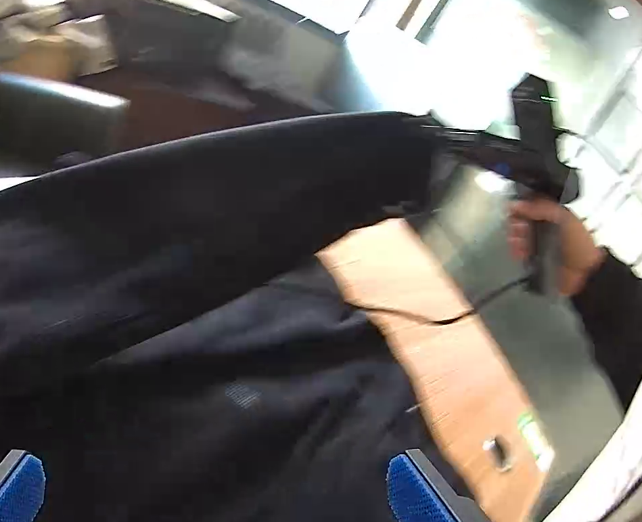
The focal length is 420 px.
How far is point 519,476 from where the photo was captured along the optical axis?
595 mm

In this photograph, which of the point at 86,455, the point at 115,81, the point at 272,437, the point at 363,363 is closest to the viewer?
the point at 86,455

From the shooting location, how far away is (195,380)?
1.109 ft

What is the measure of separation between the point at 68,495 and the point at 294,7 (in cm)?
233.4

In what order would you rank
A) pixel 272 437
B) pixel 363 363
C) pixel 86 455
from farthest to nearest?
pixel 363 363 → pixel 272 437 → pixel 86 455

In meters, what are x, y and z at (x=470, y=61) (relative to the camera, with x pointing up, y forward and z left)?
(1.103, 2.024, -0.868)

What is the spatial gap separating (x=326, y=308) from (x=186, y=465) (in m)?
0.281

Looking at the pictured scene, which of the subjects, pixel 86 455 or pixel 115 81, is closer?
pixel 86 455

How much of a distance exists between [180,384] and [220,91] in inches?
60.09

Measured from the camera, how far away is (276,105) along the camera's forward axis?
73.60 inches

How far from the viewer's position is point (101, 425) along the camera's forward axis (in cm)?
26.4

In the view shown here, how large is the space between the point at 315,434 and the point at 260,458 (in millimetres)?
70

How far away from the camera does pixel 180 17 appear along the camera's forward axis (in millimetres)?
1328

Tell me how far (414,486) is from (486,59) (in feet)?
7.804

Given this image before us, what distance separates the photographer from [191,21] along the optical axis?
4.492 ft

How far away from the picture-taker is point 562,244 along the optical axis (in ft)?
1.170

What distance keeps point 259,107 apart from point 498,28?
1.413 meters

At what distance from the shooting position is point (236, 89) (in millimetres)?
1721

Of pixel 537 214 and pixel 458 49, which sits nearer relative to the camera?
pixel 537 214

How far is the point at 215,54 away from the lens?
5.091 ft

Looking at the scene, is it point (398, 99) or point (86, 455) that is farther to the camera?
point (398, 99)

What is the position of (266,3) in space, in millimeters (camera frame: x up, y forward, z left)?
(1316, 1837, 185)

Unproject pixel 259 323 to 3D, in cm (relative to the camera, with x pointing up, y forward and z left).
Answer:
(-6.5, 43.0, 6.4)
